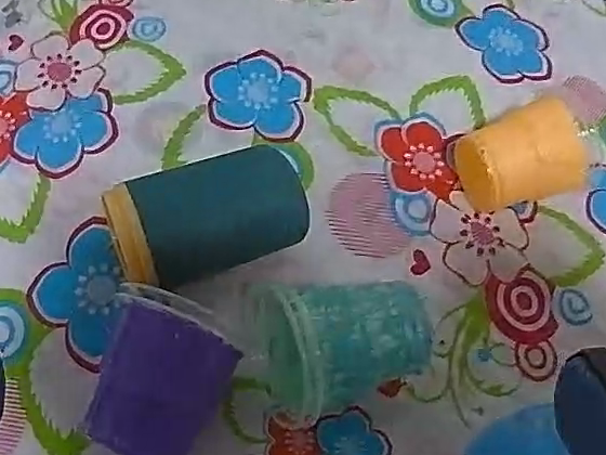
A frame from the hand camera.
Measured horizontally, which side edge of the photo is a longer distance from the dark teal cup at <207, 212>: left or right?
Right

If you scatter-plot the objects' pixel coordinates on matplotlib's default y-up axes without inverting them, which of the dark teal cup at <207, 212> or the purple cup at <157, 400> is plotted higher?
The purple cup

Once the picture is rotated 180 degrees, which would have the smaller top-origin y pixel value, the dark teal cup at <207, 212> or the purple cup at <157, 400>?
The purple cup

